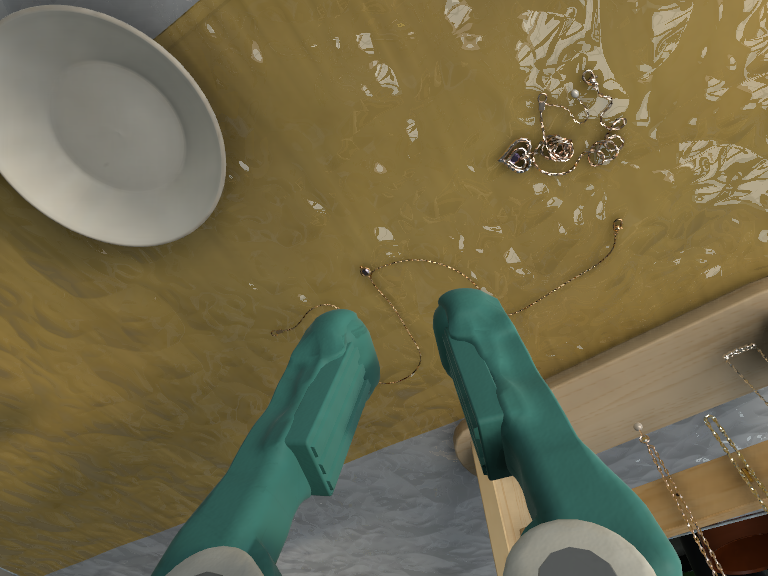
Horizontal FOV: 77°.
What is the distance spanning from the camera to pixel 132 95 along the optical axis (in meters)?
0.221

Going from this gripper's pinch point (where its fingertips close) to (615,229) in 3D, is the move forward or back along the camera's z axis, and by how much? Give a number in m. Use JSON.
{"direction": "forward", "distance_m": 0.147}

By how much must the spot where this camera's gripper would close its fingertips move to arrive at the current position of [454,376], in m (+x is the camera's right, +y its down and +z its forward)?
(0.010, 0.007, -0.019)

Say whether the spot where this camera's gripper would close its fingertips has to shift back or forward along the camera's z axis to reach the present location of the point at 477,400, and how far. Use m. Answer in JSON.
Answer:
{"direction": "back", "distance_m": 0.036}

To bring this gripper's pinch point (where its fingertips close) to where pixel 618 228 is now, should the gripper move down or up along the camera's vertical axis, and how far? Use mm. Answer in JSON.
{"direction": "up", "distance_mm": 46}

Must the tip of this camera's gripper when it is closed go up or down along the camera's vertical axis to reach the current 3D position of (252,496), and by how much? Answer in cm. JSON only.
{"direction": "down", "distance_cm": 2.3}

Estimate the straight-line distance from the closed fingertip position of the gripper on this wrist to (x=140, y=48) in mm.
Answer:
172

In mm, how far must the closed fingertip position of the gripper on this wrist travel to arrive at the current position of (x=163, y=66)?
166

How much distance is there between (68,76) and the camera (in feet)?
0.708

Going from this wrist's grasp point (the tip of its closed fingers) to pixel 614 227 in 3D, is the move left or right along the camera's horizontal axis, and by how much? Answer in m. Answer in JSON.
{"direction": "right", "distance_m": 0.124}

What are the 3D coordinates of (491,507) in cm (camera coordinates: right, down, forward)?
(7.2, 14.6, 31.9)

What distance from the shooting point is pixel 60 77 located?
21.6 cm

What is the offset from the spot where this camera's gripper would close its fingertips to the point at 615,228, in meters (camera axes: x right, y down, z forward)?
(0.124, -0.046, 0.147)

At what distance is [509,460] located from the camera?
85 millimetres

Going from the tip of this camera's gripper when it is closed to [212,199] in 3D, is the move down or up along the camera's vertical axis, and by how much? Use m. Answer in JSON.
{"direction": "up", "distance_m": 0.056}

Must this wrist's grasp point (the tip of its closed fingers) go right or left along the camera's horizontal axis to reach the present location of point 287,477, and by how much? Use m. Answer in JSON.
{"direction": "left", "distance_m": 0.024}

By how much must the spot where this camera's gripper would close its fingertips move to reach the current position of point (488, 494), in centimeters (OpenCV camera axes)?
(6.5, 12.8, 20.4)
